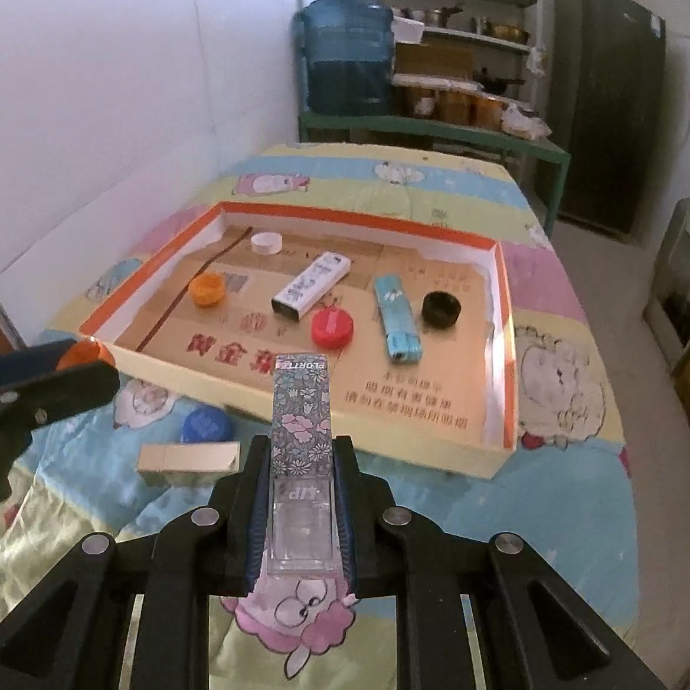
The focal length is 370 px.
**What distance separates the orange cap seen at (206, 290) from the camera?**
It's 0.286 m away.

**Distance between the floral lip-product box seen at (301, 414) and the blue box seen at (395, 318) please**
I get 0.156 m.

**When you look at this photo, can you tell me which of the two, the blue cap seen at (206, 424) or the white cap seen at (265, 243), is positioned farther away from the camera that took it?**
The white cap is the farther one.

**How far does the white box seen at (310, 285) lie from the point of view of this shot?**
Somewhere near 0.279 m.

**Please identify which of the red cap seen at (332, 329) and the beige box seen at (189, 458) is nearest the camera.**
The closer one is the beige box.

